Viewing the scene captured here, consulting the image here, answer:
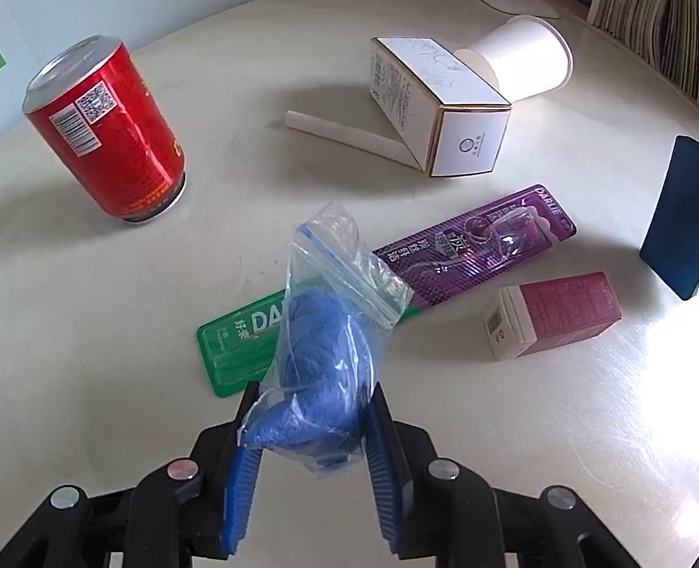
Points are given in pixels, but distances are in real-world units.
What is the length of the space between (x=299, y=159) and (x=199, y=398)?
162 millimetres

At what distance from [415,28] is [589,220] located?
26.8cm

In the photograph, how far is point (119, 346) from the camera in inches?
7.41

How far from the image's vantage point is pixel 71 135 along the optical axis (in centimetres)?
14.8

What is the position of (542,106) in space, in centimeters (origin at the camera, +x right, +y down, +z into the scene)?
(16.9, -15.4, 28.7)

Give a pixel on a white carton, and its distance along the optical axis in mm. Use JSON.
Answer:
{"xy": [440, 110], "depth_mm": 184}

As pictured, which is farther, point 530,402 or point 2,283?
point 2,283

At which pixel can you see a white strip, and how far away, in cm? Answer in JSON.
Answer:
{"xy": [345, 133], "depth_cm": 25.0}

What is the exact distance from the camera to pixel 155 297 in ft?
0.664

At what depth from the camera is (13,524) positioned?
132mm

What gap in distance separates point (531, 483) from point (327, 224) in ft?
0.502

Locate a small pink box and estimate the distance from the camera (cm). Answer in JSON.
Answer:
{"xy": [555, 314], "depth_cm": 16.7}

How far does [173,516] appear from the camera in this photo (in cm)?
5.6

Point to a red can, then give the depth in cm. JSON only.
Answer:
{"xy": [108, 136], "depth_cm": 16.1}

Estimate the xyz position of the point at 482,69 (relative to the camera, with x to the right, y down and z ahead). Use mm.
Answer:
(97, -153, 239)

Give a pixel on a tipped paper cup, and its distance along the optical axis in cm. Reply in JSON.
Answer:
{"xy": [523, 59], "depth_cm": 23.8}

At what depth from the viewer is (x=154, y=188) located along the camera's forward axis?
0.202m

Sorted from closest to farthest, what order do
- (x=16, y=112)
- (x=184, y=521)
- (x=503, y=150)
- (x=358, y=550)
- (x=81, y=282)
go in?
(x=184, y=521)
(x=358, y=550)
(x=81, y=282)
(x=503, y=150)
(x=16, y=112)

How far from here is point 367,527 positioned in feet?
0.491

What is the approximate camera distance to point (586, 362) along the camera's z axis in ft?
0.605

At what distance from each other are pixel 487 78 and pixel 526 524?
27.1cm

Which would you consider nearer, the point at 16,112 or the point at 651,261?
the point at 651,261
